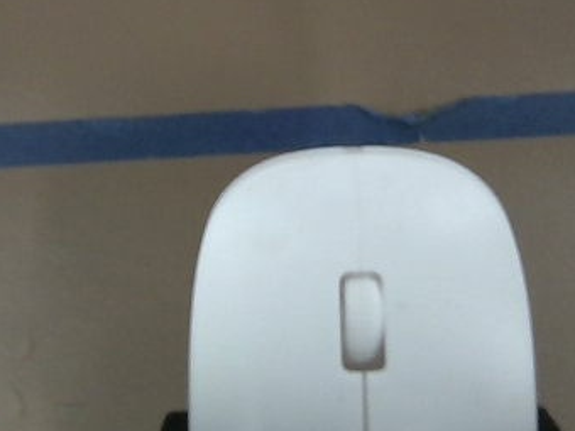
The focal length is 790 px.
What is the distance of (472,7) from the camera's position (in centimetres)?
17.6

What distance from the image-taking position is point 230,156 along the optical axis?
179 millimetres

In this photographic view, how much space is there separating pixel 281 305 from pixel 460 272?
3.0 cm

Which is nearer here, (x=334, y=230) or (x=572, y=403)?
(x=334, y=230)

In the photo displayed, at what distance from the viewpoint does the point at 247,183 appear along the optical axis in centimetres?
13.0

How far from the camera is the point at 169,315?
18.3cm

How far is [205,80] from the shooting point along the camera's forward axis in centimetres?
17.7

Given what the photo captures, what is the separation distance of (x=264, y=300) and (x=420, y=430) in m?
0.032

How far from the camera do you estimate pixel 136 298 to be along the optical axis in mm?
183

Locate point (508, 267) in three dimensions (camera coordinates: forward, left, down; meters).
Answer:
(0.130, -0.036, 0.009)

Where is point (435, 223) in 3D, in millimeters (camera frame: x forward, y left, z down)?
(129, -24, 1)

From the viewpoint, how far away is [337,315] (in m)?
0.127

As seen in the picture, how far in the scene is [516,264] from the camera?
0.131 meters

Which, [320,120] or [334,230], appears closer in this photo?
[334,230]

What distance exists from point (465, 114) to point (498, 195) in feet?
0.066

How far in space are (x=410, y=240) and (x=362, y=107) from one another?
0.057 meters

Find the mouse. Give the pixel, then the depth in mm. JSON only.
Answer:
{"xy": [361, 352], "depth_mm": 127}
